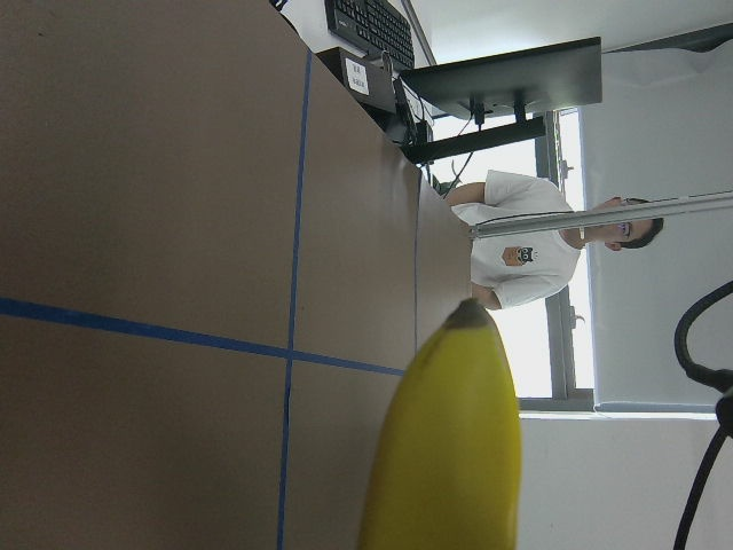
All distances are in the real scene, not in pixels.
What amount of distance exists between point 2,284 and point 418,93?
2.704 ft

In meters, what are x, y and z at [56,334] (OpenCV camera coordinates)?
(-0.207, 0.038, 0.355)

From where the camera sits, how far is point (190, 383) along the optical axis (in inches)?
18.12

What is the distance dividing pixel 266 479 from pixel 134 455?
17.5 centimetres

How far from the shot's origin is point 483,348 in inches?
5.31

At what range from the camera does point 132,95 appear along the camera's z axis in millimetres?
429

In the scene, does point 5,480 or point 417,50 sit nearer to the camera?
point 5,480

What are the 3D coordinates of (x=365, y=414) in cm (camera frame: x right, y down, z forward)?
(-0.1, 19.6, 76.2)

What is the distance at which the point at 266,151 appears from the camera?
59.1 centimetres

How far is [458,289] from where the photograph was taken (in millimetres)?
1249

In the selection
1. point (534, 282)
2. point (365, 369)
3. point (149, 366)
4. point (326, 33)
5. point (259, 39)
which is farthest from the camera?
point (534, 282)

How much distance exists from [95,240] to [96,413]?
0.408ft

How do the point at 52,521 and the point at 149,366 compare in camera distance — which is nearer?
the point at 52,521

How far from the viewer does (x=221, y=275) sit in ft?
1.667

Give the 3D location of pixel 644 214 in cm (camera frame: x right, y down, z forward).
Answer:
(64.3, -14.4, 122.9)

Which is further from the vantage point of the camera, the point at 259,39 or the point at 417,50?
the point at 417,50

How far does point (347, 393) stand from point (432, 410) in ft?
1.980

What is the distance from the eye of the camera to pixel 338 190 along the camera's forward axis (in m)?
0.740

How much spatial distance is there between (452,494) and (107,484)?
0.343m

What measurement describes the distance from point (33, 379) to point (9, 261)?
3.00 inches

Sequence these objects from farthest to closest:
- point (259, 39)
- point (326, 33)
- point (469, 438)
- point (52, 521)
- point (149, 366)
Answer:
point (326, 33)
point (259, 39)
point (149, 366)
point (52, 521)
point (469, 438)

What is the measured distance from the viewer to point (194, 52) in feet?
1.633

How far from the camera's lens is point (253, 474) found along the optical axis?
0.526 m
